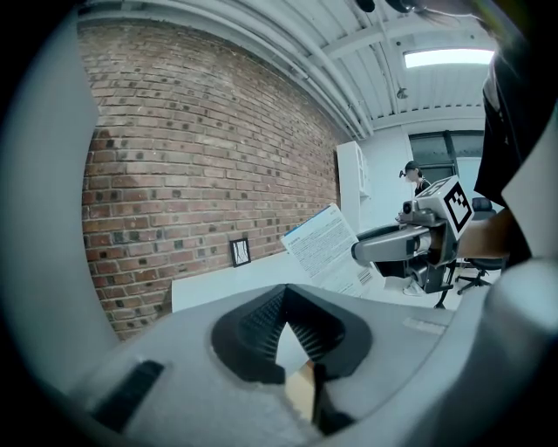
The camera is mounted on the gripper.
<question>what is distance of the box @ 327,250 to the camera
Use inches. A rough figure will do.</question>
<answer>6 in</answer>
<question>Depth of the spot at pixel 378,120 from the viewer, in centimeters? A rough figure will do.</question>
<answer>186 cm</answer>
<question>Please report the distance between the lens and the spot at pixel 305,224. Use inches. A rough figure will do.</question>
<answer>7 in</answer>
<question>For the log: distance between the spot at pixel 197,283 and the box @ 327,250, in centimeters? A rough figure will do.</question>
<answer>61 cm</answer>
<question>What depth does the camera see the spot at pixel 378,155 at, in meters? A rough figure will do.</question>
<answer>2.03 m</answer>
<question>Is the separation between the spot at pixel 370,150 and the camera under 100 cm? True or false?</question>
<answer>false</answer>
